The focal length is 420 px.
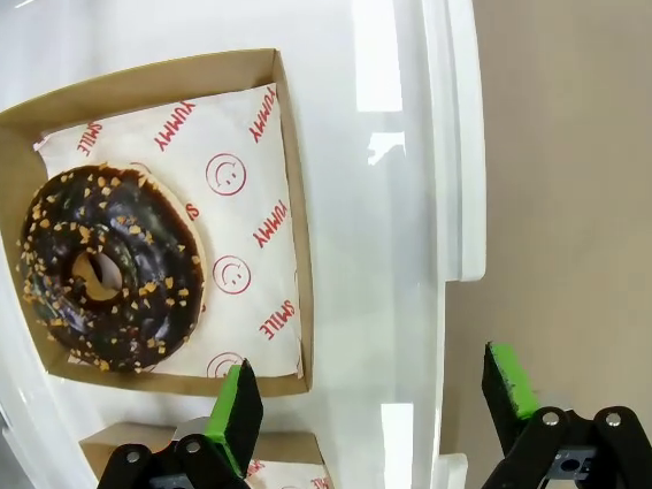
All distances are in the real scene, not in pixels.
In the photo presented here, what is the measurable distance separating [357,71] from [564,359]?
176 millimetres

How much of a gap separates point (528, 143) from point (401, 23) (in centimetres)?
7.4

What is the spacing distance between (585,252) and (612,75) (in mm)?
87

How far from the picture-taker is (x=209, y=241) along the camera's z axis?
17.6 cm

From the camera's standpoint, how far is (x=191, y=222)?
0.528 feet

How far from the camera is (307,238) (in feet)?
0.566

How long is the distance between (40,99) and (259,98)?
9.7cm

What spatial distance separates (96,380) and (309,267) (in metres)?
0.119

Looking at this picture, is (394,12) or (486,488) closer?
(486,488)

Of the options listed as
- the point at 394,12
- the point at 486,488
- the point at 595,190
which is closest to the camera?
the point at 486,488

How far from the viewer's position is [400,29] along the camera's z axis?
0.146 meters

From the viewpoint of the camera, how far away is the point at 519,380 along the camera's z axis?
111mm

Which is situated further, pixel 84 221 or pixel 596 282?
pixel 596 282

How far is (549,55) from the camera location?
15.2cm

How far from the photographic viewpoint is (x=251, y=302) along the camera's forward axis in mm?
183

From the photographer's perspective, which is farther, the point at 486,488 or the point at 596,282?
the point at 596,282

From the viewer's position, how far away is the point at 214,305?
184mm

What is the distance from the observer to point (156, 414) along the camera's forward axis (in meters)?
0.206

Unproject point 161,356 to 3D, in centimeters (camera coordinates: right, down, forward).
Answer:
(-7.1, 4.8, 16.8)

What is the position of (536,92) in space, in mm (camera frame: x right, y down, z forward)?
(91, -66, 157)

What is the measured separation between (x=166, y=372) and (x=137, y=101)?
125 millimetres

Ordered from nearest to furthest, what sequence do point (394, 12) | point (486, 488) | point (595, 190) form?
point (486, 488) → point (394, 12) → point (595, 190)

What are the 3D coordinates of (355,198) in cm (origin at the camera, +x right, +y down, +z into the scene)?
(1.2, -1.8, 16.7)
